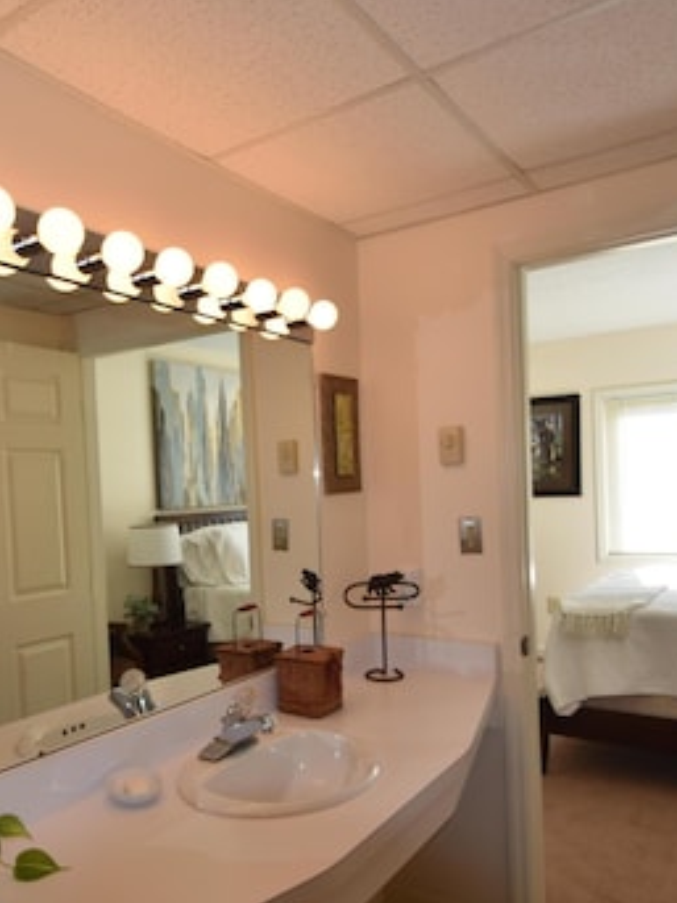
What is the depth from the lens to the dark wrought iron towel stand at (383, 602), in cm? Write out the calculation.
Edge pixels: (381, 572), (381, 683)
Actual size across the line of sight: about 33.9 cm
Size in the image = 683 - 572 = 111 px
Focal length: about 710 px
Depth = focal length * actual size / size in the image = 710 * 33.9 / 111 = 216.8 cm
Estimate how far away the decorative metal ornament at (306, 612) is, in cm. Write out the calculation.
Edge pixels: (305, 568), (306, 646)
Actual size across the line of sight: about 22.3 cm
Size in the image = sqrt((306 - 305)^2 + (646 - 568)^2) = 78 px
Depth = focal length * actual size / size in the image = 710 * 22.3 / 78 = 203.0 cm
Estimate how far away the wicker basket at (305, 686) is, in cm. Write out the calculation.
Edge pixels: (309, 645), (309, 718)
Actual size across the line of sight: about 18.9 cm
Size in the image = 718 - 645 = 73 px
Depth = focal length * actual size / size in the image = 710 * 18.9 / 73 = 183.8 cm
